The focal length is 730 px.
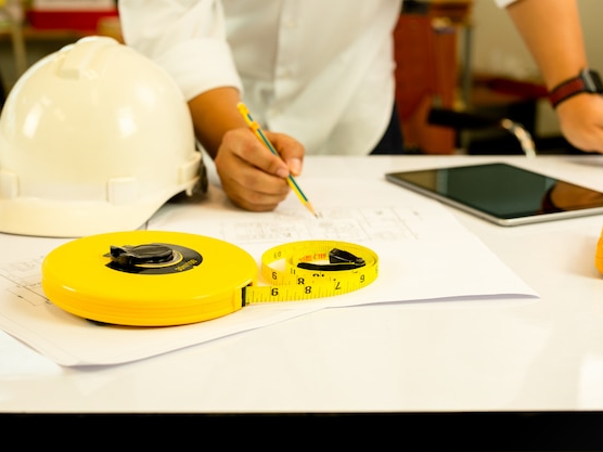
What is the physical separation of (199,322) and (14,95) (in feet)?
1.23

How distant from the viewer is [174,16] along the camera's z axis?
1.02 m

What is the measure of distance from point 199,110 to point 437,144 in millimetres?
1576

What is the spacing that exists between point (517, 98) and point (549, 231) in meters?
3.02

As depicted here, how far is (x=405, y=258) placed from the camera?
2.21 ft

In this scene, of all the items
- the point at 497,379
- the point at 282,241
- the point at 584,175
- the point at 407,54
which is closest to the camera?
the point at 497,379

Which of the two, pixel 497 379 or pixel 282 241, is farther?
pixel 282 241

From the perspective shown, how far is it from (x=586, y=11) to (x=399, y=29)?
1.52 m

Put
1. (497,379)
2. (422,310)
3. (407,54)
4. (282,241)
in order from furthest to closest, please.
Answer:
(407,54) > (282,241) > (422,310) > (497,379)

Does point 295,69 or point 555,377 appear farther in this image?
point 295,69

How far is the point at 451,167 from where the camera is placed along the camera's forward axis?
105 cm

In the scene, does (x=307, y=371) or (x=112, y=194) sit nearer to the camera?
(x=307, y=371)

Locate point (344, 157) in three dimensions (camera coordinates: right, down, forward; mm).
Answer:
(68, -109, 1156)

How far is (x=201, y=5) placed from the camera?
1033 mm

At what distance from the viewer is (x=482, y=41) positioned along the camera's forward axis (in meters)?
4.14

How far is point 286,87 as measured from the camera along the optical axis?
1281 millimetres

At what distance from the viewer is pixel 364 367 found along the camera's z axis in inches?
18.7

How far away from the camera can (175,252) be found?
582 millimetres

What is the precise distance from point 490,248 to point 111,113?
40 cm

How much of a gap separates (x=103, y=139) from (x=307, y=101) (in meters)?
0.62

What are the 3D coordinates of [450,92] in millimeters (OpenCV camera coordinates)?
(631, -564, 3068)

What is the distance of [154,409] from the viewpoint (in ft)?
1.39

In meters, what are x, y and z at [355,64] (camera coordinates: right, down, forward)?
(0.10, -0.29, 1.30)
